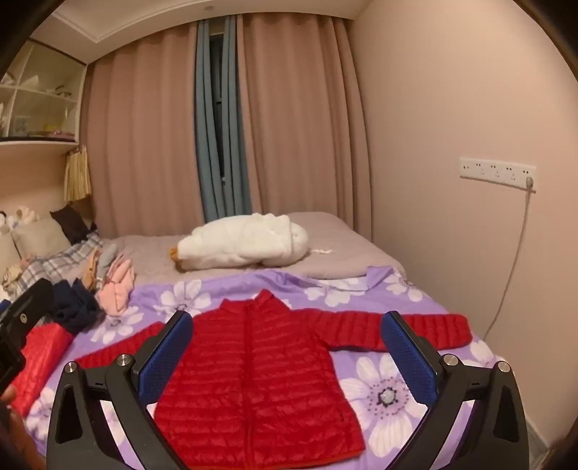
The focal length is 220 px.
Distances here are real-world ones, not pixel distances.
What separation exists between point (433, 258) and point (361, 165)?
35.91 inches

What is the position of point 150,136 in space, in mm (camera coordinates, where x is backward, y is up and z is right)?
(-1272, 825, -1030)

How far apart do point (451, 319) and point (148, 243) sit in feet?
5.468

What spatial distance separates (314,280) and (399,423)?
0.587 metres

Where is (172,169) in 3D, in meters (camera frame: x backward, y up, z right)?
(-1.393, 0.569, -0.848)

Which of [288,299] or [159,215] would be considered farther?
[159,215]

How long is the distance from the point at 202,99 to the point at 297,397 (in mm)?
1732

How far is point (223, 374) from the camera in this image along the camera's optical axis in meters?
0.429

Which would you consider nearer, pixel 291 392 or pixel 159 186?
pixel 291 392

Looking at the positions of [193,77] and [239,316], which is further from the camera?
[193,77]

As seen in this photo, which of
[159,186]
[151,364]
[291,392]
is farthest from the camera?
[159,186]

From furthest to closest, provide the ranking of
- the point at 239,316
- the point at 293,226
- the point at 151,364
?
the point at 293,226 → the point at 239,316 → the point at 151,364

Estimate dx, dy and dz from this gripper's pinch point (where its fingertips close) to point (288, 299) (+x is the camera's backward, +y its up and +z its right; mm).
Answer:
(-607, -134, -5)

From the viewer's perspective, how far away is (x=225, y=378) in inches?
16.37

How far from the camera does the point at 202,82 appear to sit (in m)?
1.200

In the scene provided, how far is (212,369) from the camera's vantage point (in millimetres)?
445

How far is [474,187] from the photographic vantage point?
27.42 inches

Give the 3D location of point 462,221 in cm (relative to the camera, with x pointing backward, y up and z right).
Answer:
(-80.3, 12.3, 79.9)

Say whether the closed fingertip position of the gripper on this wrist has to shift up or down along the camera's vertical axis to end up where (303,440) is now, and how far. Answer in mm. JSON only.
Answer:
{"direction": "down", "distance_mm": 289}

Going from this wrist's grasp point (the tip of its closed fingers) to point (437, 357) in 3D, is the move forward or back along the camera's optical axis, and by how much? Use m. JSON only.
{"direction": "back", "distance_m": 0.059}

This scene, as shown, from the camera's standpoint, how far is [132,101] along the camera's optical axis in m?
1.124

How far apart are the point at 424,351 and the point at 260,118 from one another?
162.9 centimetres

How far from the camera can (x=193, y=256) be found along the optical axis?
2.874ft

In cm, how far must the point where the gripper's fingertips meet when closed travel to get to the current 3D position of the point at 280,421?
33.1

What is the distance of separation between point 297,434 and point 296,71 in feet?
6.234

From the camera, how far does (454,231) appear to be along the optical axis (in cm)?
86.6

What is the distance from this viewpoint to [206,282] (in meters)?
0.823
